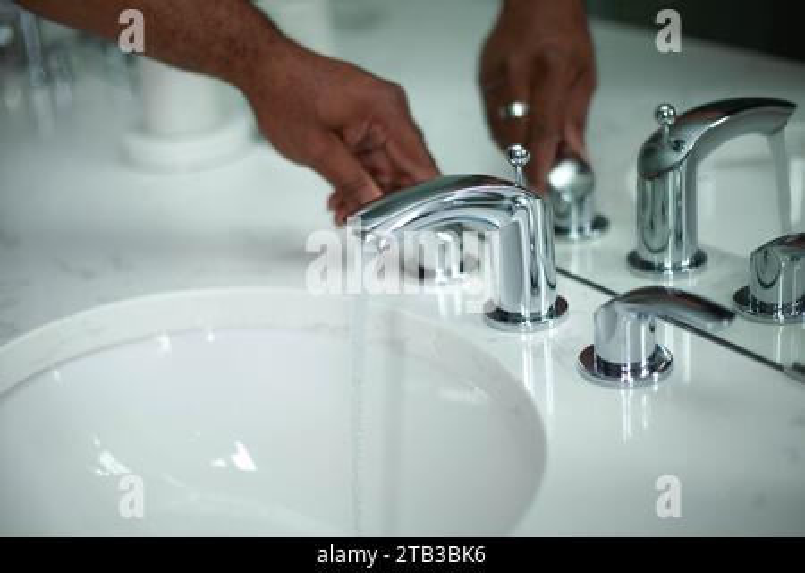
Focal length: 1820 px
Prompt: From the image, estimate how long the faucet base plate at pixel (625, 373) really is. Roughly is fine.
Response: About 5 cm.

Prompt: How wide does the hand have to open to take the lever faucet handle at pixel (637, 333)? Roughly is fine.
Response: About 5 cm.

Prompt: Tell me how far into the scene the lever faucet handle at pixel (637, 333) sits, measured from the camera. Roughly is fine.
Response: About 104 cm.

